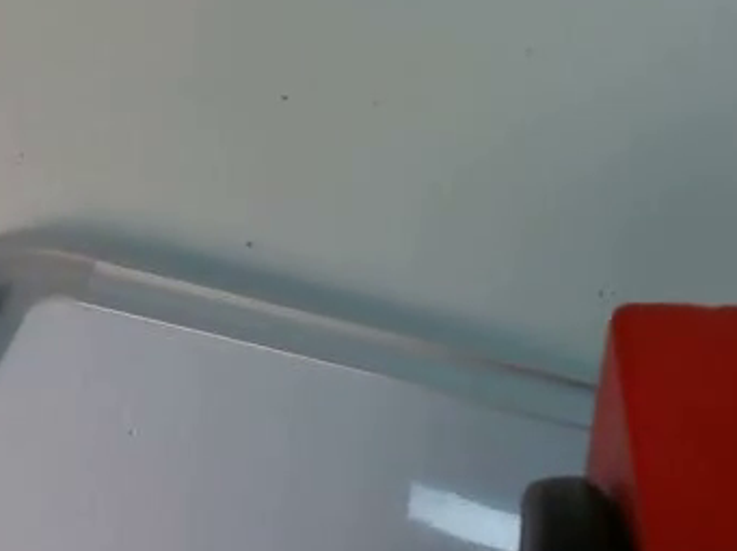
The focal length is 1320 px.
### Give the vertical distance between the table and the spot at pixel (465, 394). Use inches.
0.0 inches.

